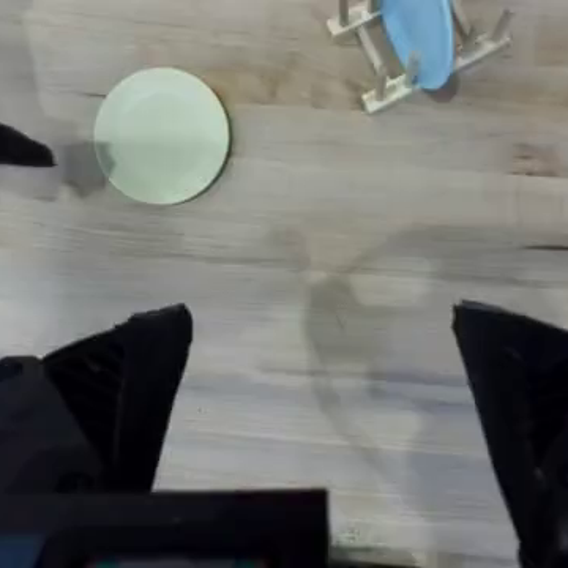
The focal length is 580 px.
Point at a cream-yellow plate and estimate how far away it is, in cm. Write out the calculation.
Location: (161, 128)
Endpoints: (162, 68), (162, 204)
Size in the image = 204 − 68 = 136 px
Physical size ≈ 11.5 cm
Distance = focal length × physical size / size in the image = 580 × 11.5 / 136 = 49.0 cm
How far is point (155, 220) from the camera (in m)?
0.49
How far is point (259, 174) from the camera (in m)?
0.49
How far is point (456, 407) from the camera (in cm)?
48.3
